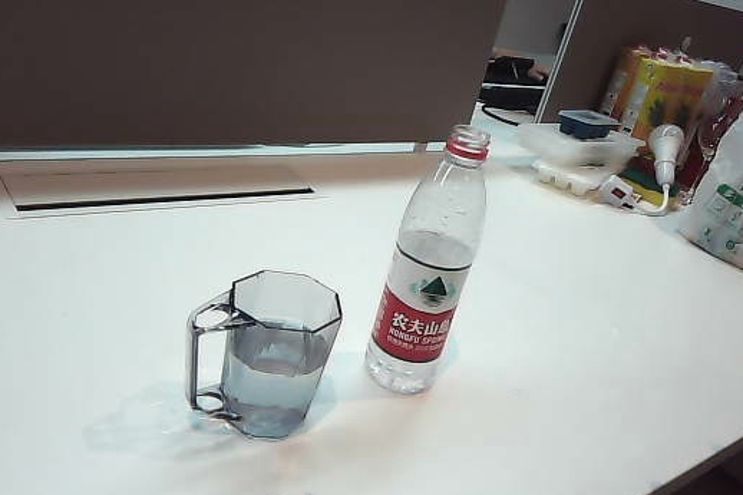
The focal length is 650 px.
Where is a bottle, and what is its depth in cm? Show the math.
Location: (446, 211)
Endpoints: (394, 391), (470, 126)
Size in the image = √((470 - 394)² + (391 - 126)²) = 276 px
Physical size ≈ 23.2 cm
Depth = focal length · physical size / size in the image = 650 · 23.2 / 276 = 54.6 cm
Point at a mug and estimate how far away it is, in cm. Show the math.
Location: (283, 319)
Endpoints: (228, 422), (282, 272)
Size in the image = √((282 - 228)² + (422 - 272)²) = 159 px
Physical size ≈ 11.6 cm
Depth = focal length · physical size / size in the image = 650 · 11.6 / 159 = 47.4 cm
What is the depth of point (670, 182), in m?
1.210
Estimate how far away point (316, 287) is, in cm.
48.7
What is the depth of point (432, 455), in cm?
50.3
